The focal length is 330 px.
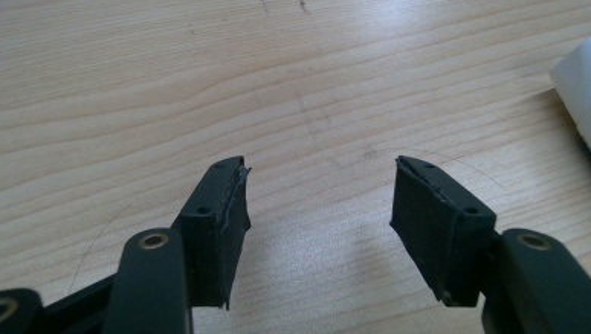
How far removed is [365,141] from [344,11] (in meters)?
0.086

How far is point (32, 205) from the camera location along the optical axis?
0.131 meters

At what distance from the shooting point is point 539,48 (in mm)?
174

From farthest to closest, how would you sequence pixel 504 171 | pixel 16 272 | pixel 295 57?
1. pixel 295 57
2. pixel 504 171
3. pixel 16 272

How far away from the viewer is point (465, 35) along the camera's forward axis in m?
0.177

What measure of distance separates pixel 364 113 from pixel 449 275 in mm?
92

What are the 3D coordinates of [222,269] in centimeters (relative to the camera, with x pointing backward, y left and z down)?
(-7.3, 1.6, 2.3)

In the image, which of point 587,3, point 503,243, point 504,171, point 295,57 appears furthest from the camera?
point 587,3

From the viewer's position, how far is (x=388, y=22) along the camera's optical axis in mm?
182

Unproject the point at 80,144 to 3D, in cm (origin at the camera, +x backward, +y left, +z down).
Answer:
(-14.4, 9.6, -1.0)

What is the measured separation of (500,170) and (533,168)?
0.56 inches

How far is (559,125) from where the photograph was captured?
0.151 m

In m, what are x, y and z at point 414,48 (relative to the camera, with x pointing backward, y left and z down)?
(-0.173, -0.062, -0.062)

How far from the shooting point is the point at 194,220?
0.069 metres

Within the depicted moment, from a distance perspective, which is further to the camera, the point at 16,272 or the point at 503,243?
the point at 16,272

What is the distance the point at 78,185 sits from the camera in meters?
0.135

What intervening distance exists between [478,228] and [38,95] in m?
0.191

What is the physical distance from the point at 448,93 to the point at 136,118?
0.482ft

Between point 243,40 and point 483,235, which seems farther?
point 243,40

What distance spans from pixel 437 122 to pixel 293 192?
7.3cm

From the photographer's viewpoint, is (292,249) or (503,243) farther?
(292,249)

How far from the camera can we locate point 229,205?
0.080 m

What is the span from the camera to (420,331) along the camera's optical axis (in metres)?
0.111
